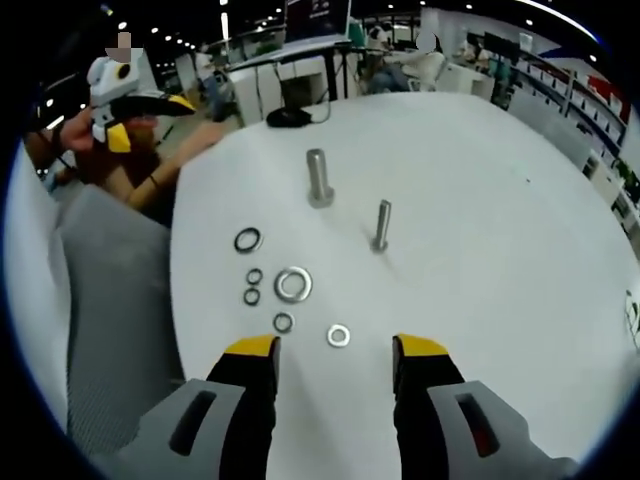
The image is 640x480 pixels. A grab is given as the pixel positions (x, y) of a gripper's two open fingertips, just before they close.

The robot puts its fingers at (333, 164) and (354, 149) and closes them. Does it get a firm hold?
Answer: No

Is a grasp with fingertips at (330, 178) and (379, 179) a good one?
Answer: No

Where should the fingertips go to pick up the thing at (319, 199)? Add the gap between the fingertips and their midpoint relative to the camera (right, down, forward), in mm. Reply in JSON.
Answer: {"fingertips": [[305, 186], [331, 166]], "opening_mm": 43, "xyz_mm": [-10, -74, 223]}

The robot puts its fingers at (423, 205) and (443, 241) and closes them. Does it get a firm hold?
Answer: No

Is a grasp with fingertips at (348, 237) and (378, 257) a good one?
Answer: No

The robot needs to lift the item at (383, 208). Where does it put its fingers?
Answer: [[352, 219], [412, 234]]

